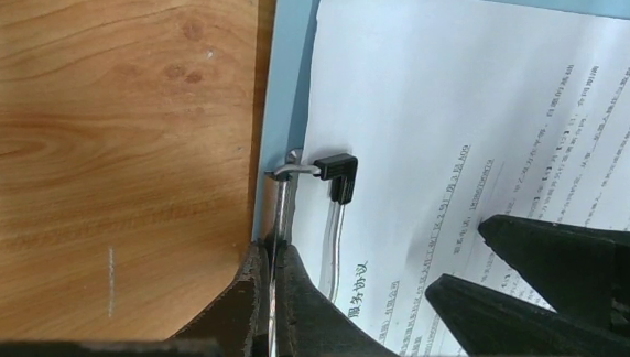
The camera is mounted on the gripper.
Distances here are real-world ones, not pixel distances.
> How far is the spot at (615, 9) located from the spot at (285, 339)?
approx. 18.5 cm
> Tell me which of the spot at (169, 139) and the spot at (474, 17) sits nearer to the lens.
the spot at (169, 139)
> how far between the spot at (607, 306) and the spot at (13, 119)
approx. 21.1 cm
